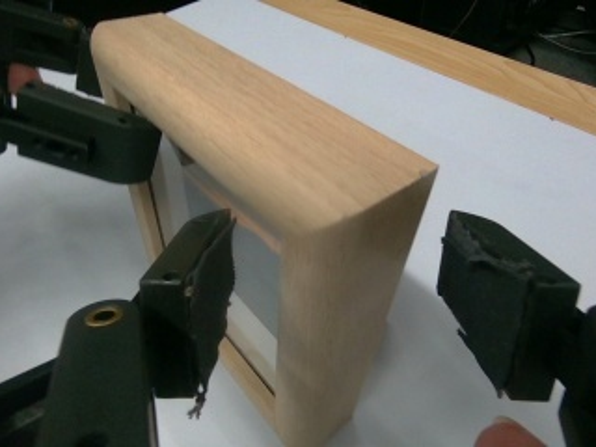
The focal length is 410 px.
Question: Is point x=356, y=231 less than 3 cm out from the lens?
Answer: No.

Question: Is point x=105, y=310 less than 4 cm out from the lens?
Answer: No.

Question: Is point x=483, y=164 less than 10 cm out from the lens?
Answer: No.

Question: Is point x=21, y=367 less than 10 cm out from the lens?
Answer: No.

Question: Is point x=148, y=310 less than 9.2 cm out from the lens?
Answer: Yes.

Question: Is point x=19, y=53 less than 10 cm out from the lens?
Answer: No.

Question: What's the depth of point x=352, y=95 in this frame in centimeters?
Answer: 31.7

